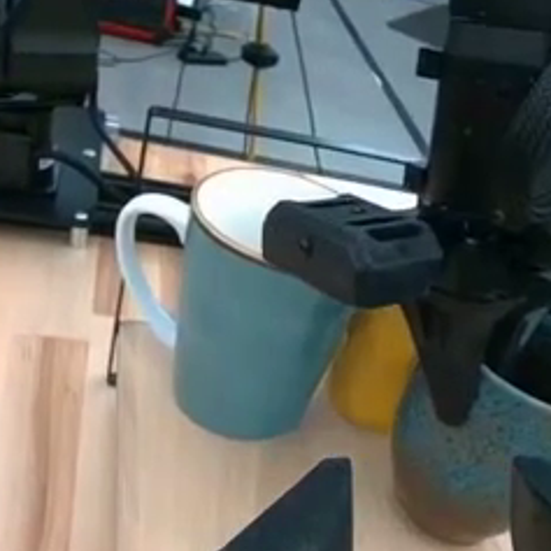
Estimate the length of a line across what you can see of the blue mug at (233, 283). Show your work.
Actual size ~ 13.9 cm
Endpoints: (220, 172), (252, 438)
Apparent size = sqrt((252 - 220)**2 + (438 - 172)**2) = 268 px
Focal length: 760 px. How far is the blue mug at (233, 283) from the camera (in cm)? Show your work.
Distance = focal length * actual size / apparent size = 760 * 13.9 / 268 = 39.4 cm
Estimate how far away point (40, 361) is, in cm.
46.5
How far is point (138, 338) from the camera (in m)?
0.448
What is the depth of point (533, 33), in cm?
23.8
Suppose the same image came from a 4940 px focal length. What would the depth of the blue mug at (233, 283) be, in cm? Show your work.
Distance = focal length * actual size / apparent size = 4940 * 13.9 / 268 = 256.2 cm
